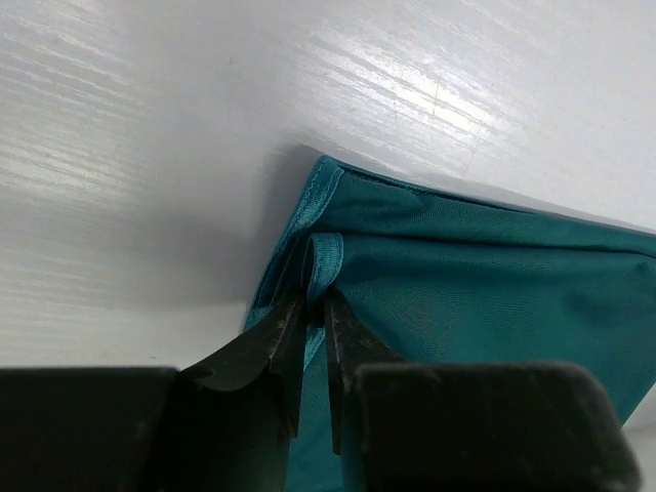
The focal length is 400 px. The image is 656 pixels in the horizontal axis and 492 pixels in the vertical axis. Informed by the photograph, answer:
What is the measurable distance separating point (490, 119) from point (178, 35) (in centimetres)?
10.3

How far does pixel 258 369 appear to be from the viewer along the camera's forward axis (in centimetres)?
7.6

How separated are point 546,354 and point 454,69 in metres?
0.163

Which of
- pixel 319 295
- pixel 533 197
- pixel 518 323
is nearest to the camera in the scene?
pixel 319 295

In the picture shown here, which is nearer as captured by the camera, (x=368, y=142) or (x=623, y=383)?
(x=368, y=142)

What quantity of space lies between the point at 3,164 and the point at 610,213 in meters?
0.226

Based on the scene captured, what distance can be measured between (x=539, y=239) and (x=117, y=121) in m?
0.163

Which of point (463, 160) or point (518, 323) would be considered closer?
point (463, 160)

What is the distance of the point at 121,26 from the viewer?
0.099 metres

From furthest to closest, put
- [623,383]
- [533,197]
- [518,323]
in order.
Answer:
[623,383] > [518,323] > [533,197]

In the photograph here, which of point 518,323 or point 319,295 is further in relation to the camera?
point 518,323

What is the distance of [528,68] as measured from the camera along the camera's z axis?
0.439ft

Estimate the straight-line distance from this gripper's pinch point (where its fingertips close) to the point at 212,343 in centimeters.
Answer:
4.5

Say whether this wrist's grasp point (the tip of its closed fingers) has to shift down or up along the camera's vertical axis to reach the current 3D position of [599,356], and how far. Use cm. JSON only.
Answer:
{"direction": "down", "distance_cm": 4.4}

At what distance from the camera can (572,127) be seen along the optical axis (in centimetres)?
15.0

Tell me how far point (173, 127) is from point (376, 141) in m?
0.063

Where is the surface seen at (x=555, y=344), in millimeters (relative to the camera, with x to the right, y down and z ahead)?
(120, 50, 213)

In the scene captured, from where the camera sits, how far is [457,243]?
0.162 metres

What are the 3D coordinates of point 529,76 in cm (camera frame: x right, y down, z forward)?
(6.8, -6.0, 13.5)

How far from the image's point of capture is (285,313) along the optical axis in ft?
0.374

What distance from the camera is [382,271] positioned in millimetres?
156

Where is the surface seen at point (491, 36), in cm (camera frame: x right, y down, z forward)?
(5.1, -6.8, 12.5)

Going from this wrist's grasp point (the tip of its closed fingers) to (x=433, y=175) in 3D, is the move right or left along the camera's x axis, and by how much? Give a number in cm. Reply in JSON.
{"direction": "right", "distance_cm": 4.3}

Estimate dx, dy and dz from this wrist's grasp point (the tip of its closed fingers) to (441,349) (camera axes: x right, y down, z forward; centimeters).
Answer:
(5.8, 3.0, 3.9)

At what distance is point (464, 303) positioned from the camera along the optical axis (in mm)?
179

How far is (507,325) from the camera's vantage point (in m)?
0.195

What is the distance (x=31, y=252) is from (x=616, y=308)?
0.857ft
